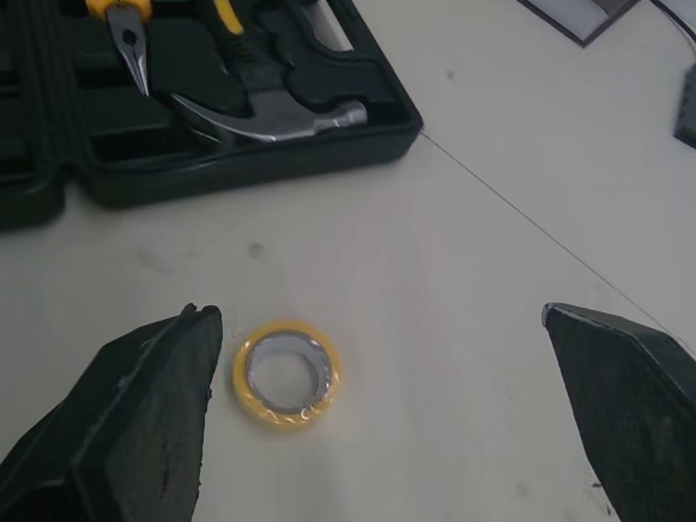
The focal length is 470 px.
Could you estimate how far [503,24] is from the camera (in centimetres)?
39.2

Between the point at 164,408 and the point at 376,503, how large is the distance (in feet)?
0.50

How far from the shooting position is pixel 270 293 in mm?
225

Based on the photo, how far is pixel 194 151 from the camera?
9.63 inches

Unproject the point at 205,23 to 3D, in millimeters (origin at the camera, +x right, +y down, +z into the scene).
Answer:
(-86, -143, 285)

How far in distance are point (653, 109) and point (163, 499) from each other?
45.6 centimetres

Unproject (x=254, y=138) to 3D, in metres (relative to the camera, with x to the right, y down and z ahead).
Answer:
(-0.049, -0.064, 0.249)

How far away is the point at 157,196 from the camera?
0.23 metres

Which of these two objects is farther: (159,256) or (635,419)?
(159,256)

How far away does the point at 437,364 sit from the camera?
229 mm

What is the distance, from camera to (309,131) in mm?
259

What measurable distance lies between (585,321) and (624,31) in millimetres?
470

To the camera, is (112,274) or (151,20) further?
(151,20)

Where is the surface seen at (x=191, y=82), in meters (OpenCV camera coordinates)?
(-0.085, -0.097, 0.256)

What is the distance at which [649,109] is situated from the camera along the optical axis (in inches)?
15.21

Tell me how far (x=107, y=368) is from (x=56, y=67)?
0.750ft

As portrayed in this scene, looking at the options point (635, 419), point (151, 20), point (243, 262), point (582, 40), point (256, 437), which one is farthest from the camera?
point (582, 40)

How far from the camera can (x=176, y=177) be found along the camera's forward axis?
0.23m

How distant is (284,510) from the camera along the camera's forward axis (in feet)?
0.60

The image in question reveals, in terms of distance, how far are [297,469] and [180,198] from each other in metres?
0.14

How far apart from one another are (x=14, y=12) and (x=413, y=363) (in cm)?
27.0

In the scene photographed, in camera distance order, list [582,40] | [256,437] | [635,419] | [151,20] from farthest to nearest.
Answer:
[582,40], [151,20], [256,437], [635,419]

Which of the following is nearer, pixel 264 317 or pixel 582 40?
pixel 264 317
